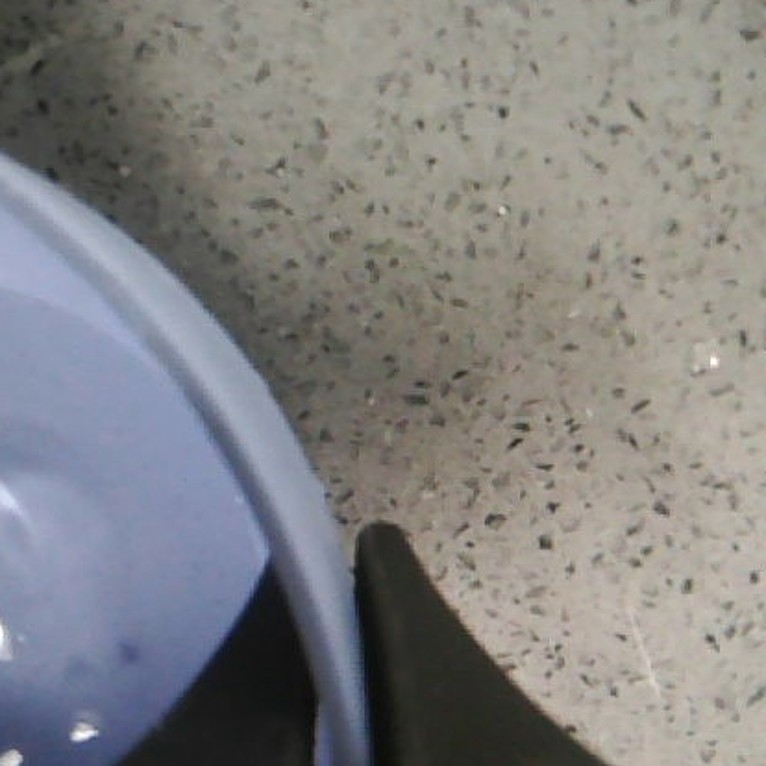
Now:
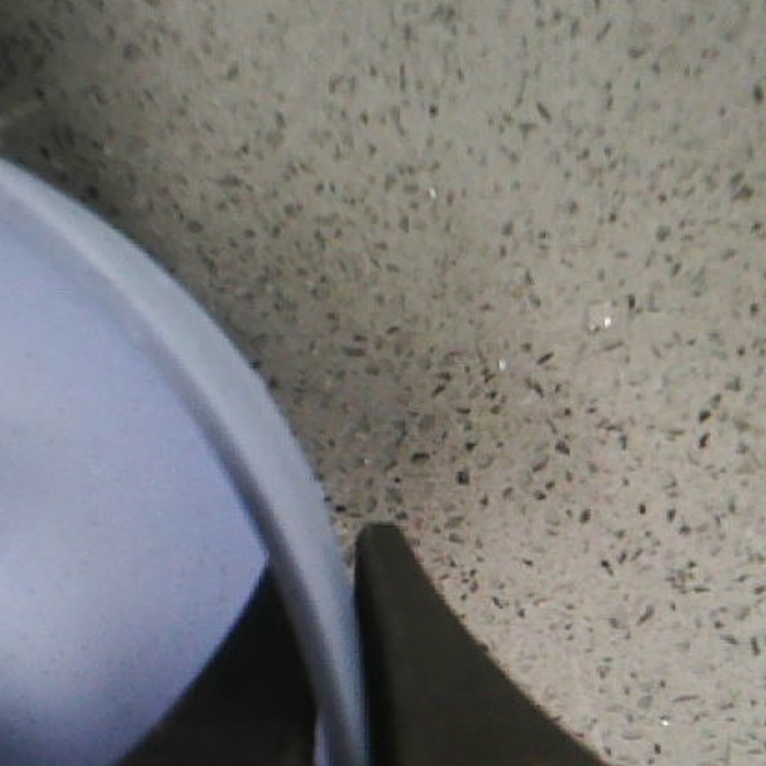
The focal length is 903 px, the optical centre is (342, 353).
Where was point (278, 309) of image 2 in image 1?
[327, 351]
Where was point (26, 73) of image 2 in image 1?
[24, 80]
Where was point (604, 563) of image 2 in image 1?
[709, 638]
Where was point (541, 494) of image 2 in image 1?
[636, 561]
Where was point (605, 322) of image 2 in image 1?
[712, 363]
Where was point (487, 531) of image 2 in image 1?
[574, 602]
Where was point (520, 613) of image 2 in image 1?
[613, 691]
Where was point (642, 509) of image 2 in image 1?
[755, 579]
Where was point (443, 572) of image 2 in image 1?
[524, 647]
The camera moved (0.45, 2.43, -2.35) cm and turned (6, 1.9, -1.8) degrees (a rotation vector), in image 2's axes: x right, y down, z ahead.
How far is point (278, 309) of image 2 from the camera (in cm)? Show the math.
Match in image 1: (327, 351)
Lens distortion: small
Corrected for the turn = (327, 351) rotated by (-6, -1.9, 1.8) degrees = (295, 445)
Parallax in y = 445 - 309 = 136 px
Pixels from centre = 445 - 353 = 92 px
Depth = (focal length × move down - pixels from centre × move ahead) / parallax = (903 × 2.43 - 92 × (-2.35)) / 136 = (2194.29 - (-216.2)) / 136 = 2410.49 / 136 = 17.7 cm
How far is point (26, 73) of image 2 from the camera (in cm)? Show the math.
Match in image 1: (24, 80)
Lens distortion: small
Corrected for the turn = (24, 80) rotated by (-6, -1.9, 1.8) degrees = (6, 168)
Parallax in y = 168 - 73 = 95 px
Pixels from centre = 168 - 353 = -185 px
Depth = (focal length × move down - pixels from centre × move ahead) / parallax = (903 × 2.43 - (-185) × (-2.35)) / 95 = (2194.29 - 434.75) / 95 = 1759.54 / 95 = 18.5 cm
